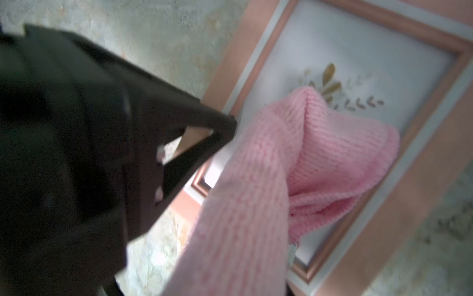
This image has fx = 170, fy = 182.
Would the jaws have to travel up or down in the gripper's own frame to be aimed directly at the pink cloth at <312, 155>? Shift up.
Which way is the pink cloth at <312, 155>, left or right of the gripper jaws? Hmm, right.
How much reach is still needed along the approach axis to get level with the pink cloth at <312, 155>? 13 mm more.
